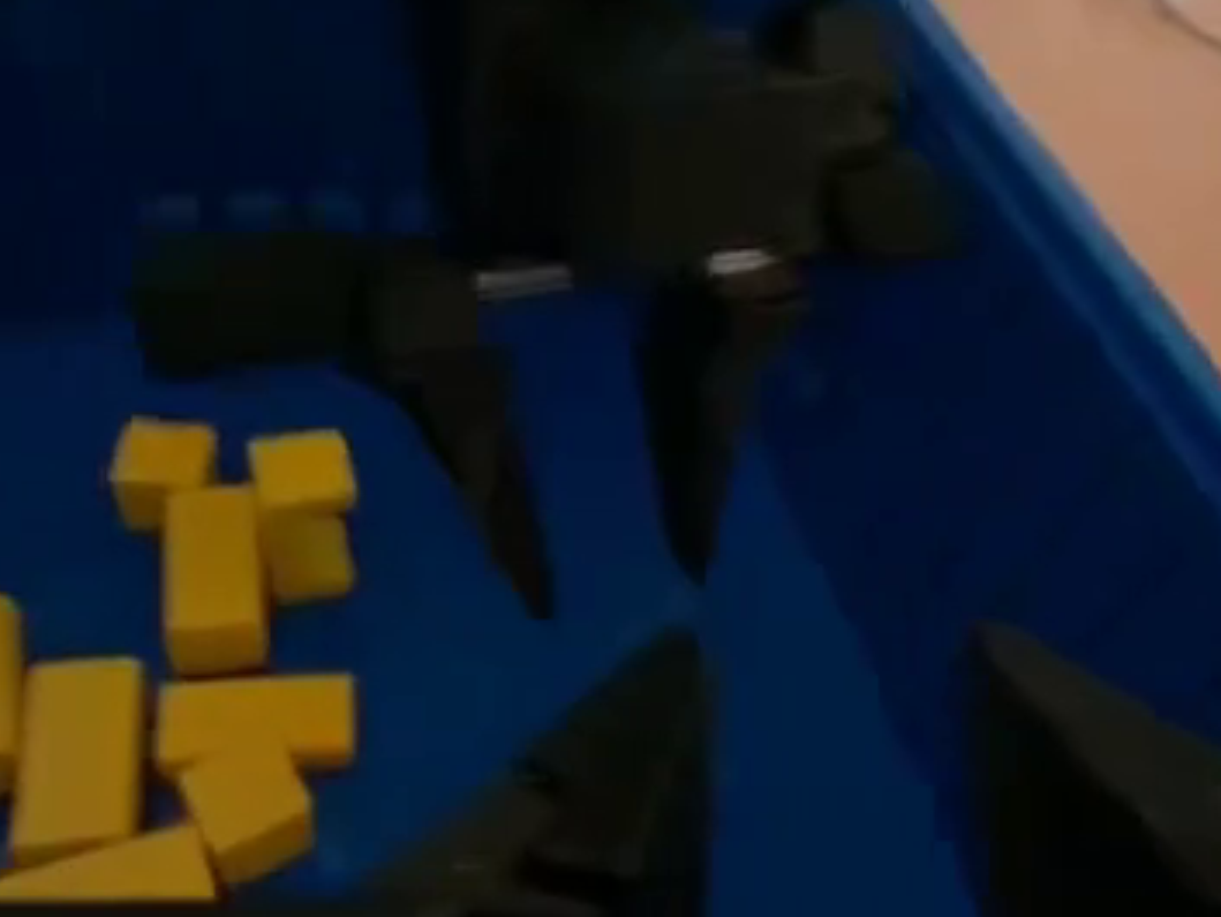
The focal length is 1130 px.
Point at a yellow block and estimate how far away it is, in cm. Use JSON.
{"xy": [285, 711], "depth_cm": 37.6}
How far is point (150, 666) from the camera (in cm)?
39.0
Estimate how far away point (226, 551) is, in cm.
39.5
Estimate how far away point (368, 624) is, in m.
0.420
